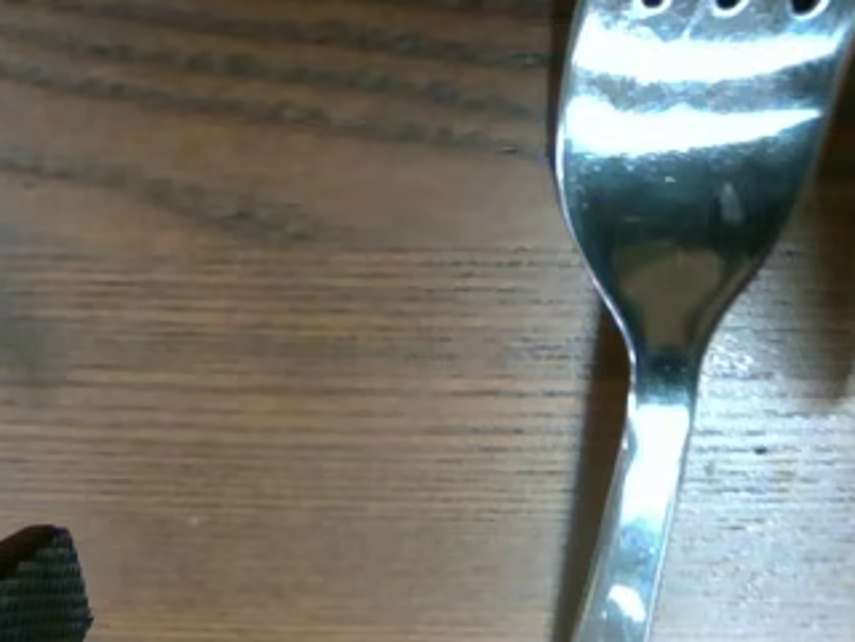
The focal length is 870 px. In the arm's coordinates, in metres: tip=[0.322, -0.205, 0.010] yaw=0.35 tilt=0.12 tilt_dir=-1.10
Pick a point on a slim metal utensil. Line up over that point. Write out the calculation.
Slim metal utensil: pixel (698, 92)
Going straight down, the gripper lands at: (484, 444)
Error right in the image ~ 0.020 m
Error up in the image ~ 0.049 m
Image right, in the arm's axes = (cos(yaw), sin(yaw)) = (cos(0.35), sin(0.35)) = (0.939, 0.343)
Image up, in the arm's axes = (-sin(yaw), cos(yaw)) = (-0.343, 0.939)
Move = error right * image right + error up * image up = 0.020 * (0.939, 0.343) + 0.049 * (-0.343, 0.939) = (0.002, 0.053) m
Goal = tip + move = (0.322, -0.205) + (0.002, 0.053) = (0.324, -0.152) m
Length of the move = sqrt(0.002**2 + 0.053**2) = 0.053 m
Already lined up (within 0.02 m)? 0.053 >= 0.02, so no
